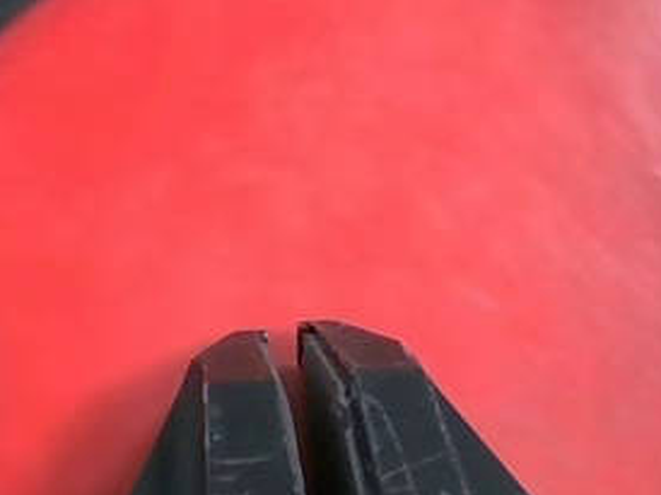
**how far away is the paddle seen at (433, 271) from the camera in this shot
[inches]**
4.8 in

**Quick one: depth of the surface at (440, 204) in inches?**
5.1 in

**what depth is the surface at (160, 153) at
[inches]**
4.8 in

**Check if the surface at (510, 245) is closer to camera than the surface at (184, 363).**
no

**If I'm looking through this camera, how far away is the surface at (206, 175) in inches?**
4.8 in

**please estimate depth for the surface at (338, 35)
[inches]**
5.6 in

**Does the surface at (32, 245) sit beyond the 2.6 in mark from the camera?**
yes

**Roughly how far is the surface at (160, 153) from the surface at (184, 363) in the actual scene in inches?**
1.2 in

